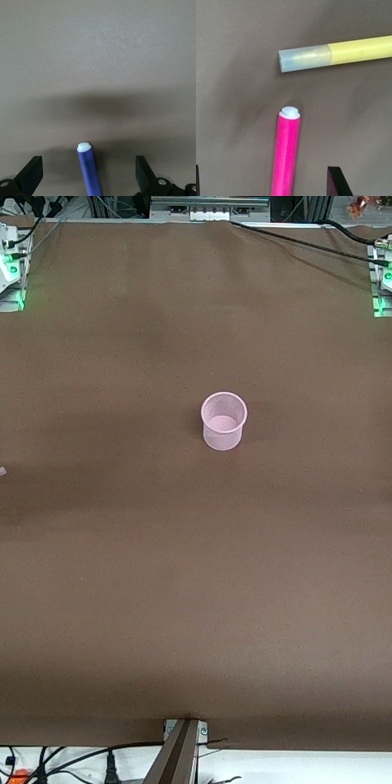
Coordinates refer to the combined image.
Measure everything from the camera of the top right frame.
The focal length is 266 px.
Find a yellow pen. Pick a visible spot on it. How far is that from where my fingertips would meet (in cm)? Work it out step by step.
Where the fingertips would meet: at (265, 176), depth ~ 16.4 cm
Yellow pen: at (368, 49), depth ~ 19.0 cm
Forward = object depth - fingertip depth = 19.0 - 16.4 = 2.6 cm
Right of the fingertips ~ 7.3 cm
Down from the fingertips ~ -8.1 cm
Total distance = sqrt(forward**2 + right**2 + down**2) = sqrt(2.6**2 + 7.3**2 + (-8.1)**2) = 11.2 cm
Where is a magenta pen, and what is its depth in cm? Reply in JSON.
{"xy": [285, 177], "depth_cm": 20.3}
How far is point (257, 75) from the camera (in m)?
0.19
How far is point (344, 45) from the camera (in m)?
0.19
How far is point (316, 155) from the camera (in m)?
0.21
